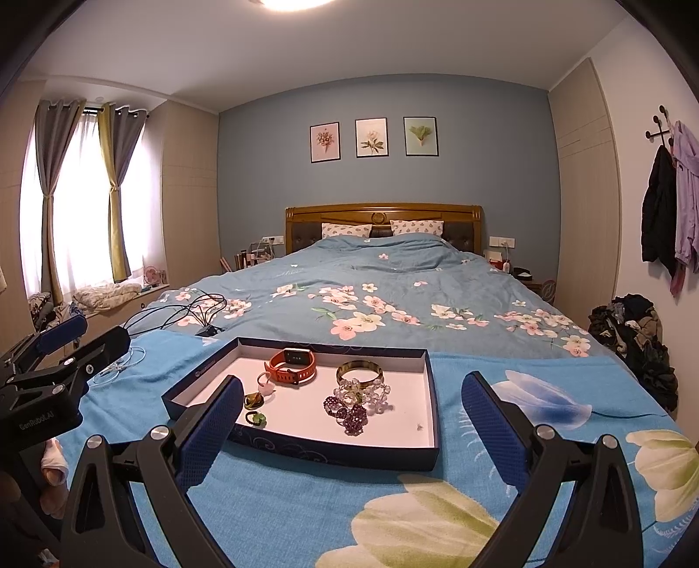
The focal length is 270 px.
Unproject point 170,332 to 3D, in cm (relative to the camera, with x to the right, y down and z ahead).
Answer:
(-39.3, 6.5, 48.7)

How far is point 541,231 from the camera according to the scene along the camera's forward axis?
197.3 centimetres

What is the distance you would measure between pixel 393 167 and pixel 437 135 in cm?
51.9

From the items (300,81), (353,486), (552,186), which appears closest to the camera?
(353,486)

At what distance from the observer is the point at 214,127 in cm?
232.5

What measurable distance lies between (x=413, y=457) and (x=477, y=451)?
0.240ft

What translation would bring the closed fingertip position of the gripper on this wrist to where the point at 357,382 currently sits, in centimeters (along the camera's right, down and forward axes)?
(0.7, 6.0, 18.6)

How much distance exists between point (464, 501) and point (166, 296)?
4.338 feet

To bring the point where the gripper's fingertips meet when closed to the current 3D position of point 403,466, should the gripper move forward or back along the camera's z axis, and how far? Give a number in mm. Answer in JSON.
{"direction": "forward", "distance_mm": 67}

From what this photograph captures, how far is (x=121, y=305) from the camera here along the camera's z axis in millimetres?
1596

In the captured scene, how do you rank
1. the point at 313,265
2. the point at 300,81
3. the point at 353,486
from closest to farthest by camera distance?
the point at 353,486, the point at 313,265, the point at 300,81

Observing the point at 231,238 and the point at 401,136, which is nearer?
the point at 401,136

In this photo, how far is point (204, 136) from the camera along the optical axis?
2.23 meters

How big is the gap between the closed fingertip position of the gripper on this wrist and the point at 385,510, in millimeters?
130

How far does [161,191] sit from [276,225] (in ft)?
4.11

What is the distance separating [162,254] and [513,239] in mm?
3264

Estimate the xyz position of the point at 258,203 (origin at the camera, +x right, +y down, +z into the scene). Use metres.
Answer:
(-0.970, -1.041, 2.566)

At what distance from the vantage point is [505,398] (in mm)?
276

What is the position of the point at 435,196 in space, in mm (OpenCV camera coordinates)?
(745, -933, 2147)

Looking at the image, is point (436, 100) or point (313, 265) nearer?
point (313, 265)

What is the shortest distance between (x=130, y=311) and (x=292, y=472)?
232.7 centimetres

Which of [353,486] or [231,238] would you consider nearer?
[353,486]

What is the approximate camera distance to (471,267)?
1493 millimetres

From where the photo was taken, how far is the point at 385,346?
0.58 meters

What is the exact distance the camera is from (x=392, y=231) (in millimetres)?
2165

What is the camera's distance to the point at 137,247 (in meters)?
2.03

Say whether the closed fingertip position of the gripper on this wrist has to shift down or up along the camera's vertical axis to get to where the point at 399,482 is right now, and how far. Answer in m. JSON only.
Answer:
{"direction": "down", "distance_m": 0.115}
